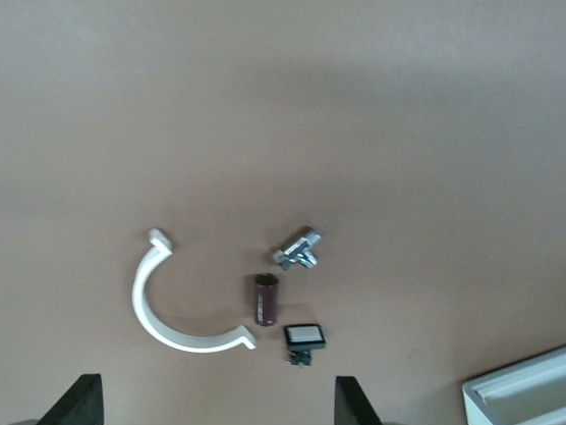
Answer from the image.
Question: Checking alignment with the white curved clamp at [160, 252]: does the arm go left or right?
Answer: left

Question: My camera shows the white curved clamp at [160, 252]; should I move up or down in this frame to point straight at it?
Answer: up

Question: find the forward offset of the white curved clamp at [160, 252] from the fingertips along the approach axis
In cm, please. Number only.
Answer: 28.6

